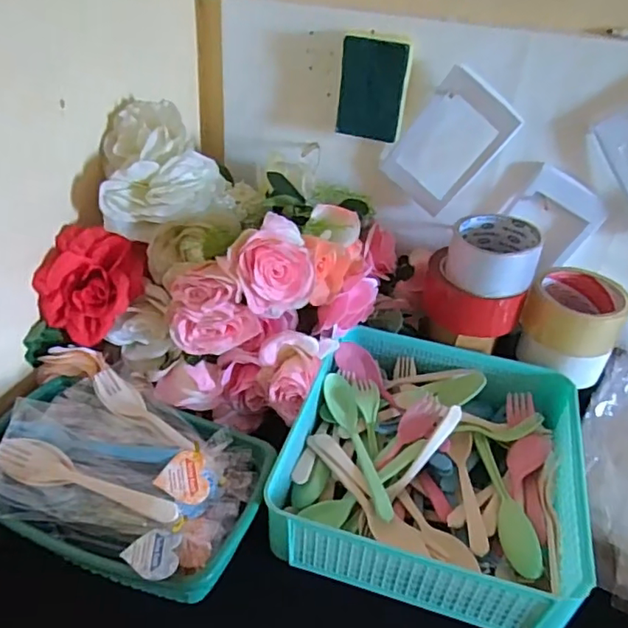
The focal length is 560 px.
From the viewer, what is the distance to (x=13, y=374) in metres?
0.53

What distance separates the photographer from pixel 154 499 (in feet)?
1.40

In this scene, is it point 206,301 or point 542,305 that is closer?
point 206,301

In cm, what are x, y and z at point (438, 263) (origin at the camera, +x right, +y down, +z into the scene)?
(13.2, -5.3, 59.5)

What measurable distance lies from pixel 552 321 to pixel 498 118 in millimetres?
213

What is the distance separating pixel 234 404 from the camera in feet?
1.87

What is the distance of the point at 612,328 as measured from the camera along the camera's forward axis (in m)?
0.57

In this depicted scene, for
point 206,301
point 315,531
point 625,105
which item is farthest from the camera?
point 625,105

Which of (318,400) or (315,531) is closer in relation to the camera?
(315,531)

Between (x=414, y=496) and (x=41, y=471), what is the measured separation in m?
0.32

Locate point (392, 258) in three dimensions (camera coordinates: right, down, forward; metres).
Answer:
(0.090, -0.064, 0.645)

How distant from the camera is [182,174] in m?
0.53

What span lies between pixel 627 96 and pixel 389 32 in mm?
241

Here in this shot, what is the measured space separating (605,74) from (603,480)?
38.8 cm

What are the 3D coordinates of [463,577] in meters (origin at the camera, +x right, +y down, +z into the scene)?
(0.109, 0.192, 0.411)

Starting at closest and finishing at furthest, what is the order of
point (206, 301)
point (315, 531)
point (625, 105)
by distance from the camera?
point (315, 531) → point (206, 301) → point (625, 105)

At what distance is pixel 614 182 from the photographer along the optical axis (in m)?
0.58

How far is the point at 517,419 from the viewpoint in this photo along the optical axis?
0.56m

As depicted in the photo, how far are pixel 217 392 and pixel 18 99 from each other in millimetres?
305

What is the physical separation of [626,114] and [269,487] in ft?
1.60

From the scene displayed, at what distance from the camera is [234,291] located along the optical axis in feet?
1.56

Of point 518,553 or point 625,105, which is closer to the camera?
point 518,553

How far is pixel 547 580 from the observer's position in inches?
17.65
